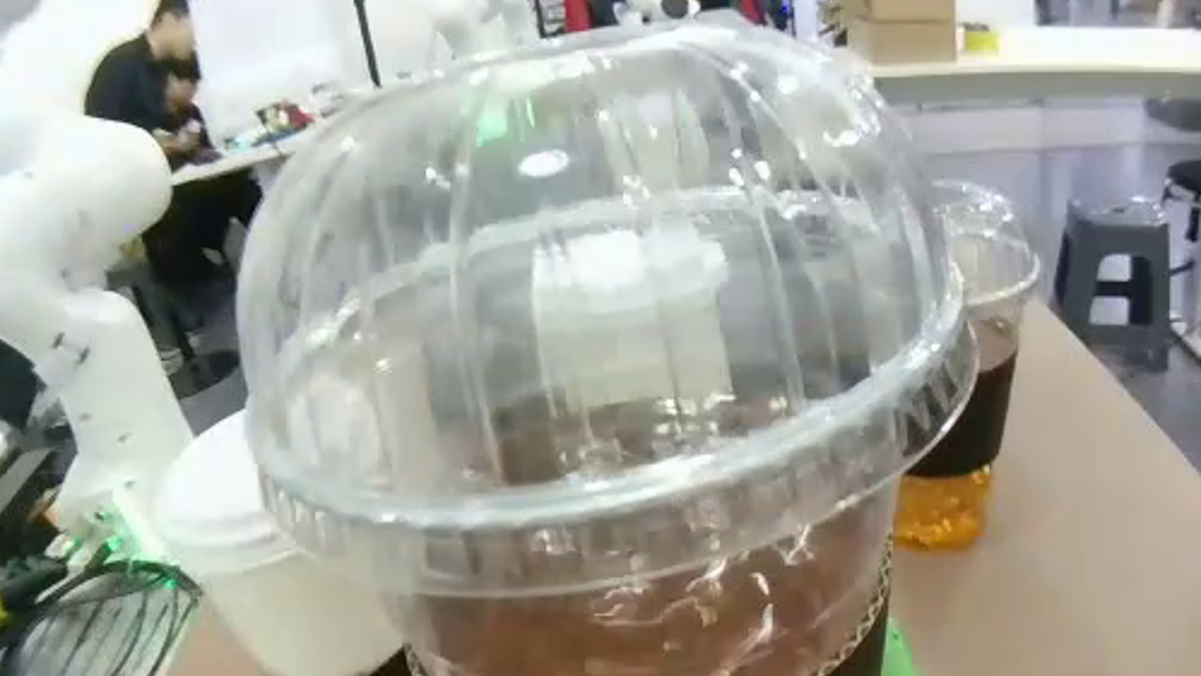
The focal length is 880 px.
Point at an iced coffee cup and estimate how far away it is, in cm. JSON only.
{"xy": [602, 306], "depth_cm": 8.0}
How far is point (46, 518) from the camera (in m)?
0.759
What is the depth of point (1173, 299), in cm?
242.6
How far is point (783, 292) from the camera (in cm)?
8.3
